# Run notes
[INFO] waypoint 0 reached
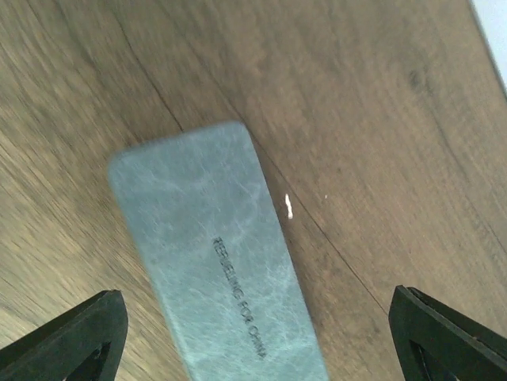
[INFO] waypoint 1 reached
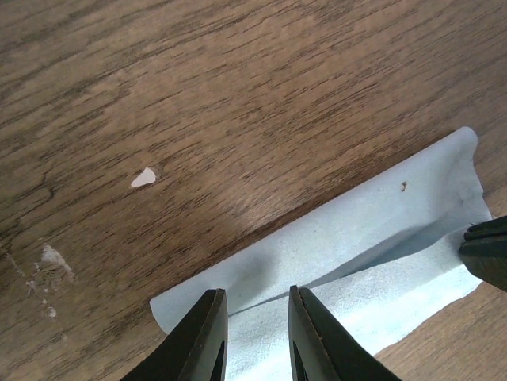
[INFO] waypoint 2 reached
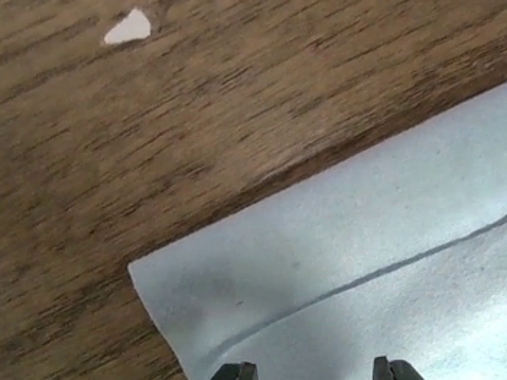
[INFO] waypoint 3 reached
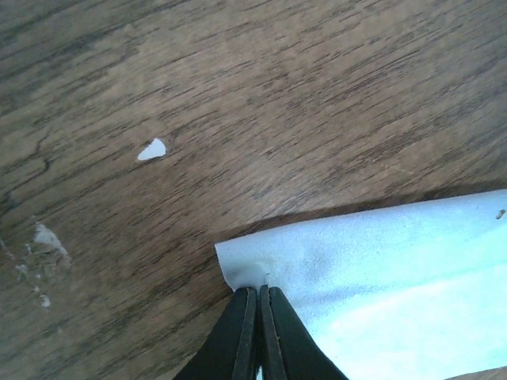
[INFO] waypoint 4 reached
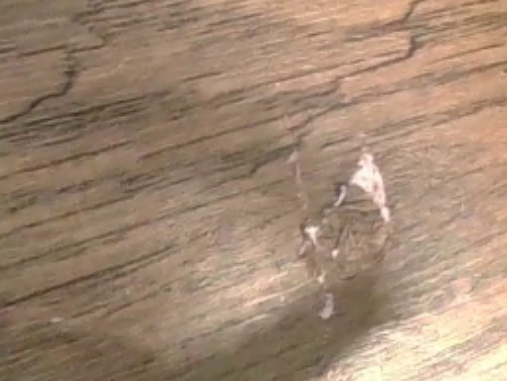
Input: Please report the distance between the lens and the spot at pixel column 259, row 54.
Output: 9.9 cm, roughly.
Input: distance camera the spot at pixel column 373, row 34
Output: Estimated at 10.4 cm.
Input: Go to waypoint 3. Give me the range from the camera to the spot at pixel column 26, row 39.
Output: 7.8 cm or so.
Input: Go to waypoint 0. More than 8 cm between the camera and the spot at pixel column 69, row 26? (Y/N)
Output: Y
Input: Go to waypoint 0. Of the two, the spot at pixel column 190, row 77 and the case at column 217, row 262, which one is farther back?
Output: The spot at pixel column 190, row 77, by depth.
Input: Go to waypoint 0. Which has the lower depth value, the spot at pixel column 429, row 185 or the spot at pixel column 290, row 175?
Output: Going with the spot at pixel column 290, row 175.
